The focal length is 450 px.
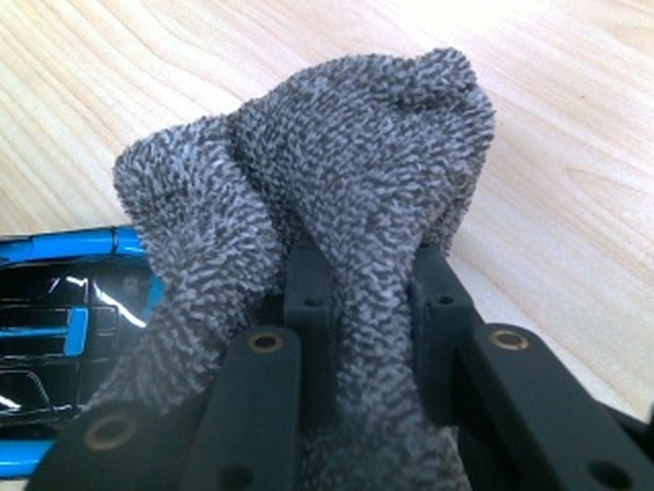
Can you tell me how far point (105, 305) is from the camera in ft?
0.358

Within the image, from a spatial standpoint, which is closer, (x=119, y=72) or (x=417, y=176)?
(x=417, y=176)

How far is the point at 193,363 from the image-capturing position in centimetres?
7.5

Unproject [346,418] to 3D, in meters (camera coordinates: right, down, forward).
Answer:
(0.003, 0.028, 0.072)

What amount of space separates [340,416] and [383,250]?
0.029 metres

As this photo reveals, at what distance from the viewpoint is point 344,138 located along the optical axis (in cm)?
8.5

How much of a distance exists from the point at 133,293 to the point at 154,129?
0.078 metres

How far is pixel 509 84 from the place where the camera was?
6.53 inches

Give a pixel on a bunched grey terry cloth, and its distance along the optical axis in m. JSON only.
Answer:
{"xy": [328, 172], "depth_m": 0.085}

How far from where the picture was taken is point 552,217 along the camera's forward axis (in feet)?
0.475

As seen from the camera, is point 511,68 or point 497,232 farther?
point 511,68

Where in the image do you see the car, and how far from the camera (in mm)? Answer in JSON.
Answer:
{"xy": [13, 338], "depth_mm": 102}

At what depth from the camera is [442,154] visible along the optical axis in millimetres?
85

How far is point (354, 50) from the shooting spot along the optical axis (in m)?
0.176

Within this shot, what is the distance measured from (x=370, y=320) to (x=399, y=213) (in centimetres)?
2.0

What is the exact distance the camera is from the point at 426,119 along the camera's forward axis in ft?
0.283

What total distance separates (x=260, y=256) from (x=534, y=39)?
152 millimetres

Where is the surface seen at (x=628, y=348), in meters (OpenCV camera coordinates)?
(0.087, 0.030, 0.128)
